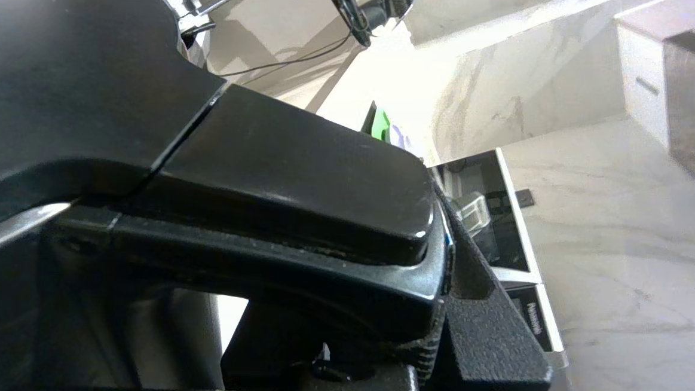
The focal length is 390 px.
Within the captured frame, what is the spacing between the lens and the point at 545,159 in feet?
4.375

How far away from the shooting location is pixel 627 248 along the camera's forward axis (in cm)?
93.2

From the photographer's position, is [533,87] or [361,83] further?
[533,87]

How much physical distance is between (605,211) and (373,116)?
2.204ft

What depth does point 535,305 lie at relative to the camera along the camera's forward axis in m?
0.481

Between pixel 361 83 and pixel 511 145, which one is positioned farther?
pixel 511 145

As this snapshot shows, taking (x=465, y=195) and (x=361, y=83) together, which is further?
(x=361, y=83)

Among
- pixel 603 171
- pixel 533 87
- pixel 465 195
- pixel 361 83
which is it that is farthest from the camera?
pixel 533 87

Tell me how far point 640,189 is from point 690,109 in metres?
0.235

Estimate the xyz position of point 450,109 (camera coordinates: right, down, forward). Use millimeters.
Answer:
(392, -327, 1480)

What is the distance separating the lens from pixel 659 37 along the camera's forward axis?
3.572 ft

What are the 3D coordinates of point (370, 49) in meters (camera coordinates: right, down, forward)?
(0.070, -0.448, 1.197)

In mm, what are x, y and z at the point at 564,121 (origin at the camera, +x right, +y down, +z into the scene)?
(788, -268, 1420)

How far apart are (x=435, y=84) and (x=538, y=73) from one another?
0.347 m

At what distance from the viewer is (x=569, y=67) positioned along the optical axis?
1.321m

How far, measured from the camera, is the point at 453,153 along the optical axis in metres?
1.568

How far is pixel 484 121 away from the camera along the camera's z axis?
148.0 centimetres

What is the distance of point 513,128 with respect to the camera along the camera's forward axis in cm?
147.2

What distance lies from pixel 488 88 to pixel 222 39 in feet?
3.348

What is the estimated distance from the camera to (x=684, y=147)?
3.529 feet

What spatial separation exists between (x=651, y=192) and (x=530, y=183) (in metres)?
0.311

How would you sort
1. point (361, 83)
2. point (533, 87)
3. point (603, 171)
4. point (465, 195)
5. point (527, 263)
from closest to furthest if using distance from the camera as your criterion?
point (527, 263), point (465, 195), point (361, 83), point (603, 171), point (533, 87)

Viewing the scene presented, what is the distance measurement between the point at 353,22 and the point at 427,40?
77.9 cm
